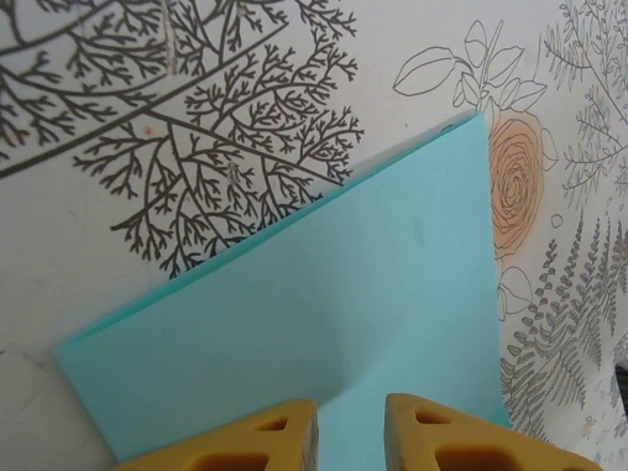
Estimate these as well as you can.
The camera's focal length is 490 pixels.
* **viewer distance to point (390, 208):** 9.7 centimeters
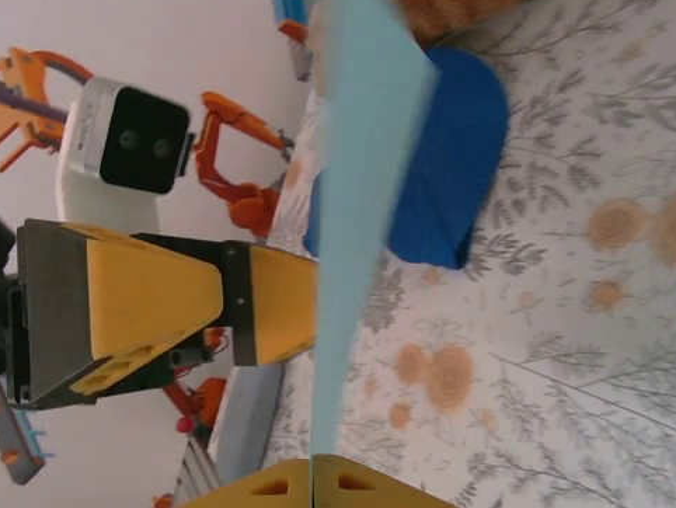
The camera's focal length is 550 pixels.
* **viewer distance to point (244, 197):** 74.0 centimeters
